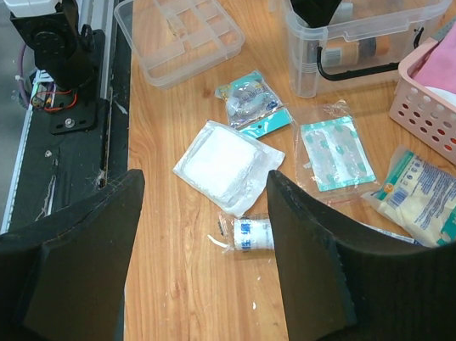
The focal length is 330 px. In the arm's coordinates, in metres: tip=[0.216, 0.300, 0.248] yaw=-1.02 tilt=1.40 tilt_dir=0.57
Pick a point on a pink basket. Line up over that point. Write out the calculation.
Pink basket: pixel (447, 129)
Spot straight below the gripper: (240, 264)
Error right in the picture ≈ 0.221 m
Error up in the picture ≈ 0.115 m
Picture right, in the arm's axes = (cos(yaw), sin(yaw)) = (cos(-1.02), sin(-1.02)) = (0.523, -0.852)
Picture up, in the arm's axes = (-sin(yaw), cos(yaw)) = (0.852, 0.523)
Move = error right · picture right + error up · picture up = 0.221 · (0.523, -0.852) + 0.115 · (0.852, 0.523) = (0.214, -0.128) m
Goal = tip + move = (0.216, 0.300) + (0.214, -0.128) = (0.430, 0.172) m
Distance to move = √(0.214² + (-0.128)²) = 0.249 m
Lined up before moving (within 0.02 m)? 0.249 ≥ 0.02, so no
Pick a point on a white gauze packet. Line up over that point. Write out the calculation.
White gauze packet: pixel (227, 164)
Spot straight below the gripper: (240, 264)
Error right in the picture ≈ -0.011 m
Error up in the picture ≈ 0.111 m
Picture right, in the arm's axes = (cos(yaw), sin(yaw)) = (cos(-1.02), sin(-1.02)) = (0.523, -0.852)
Picture up, in the arm's axes = (-sin(yaw), cos(yaw)) = (0.852, 0.523)
Move = error right · picture right + error up · picture up = -0.011 · (0.523, -0.852) + 0.111 · (0.852, 0.523) = (0.089, 0.067) m
Goal = tip + move = (0.216, 0.300) + (0.089, 0.067) = (0.305, 0.367) m
Distance to move = √(0.089² + 0.067²) = 0.111 m
Lined up before moving (within 0.02 m)? 0.111 ≥ 0.02, so no
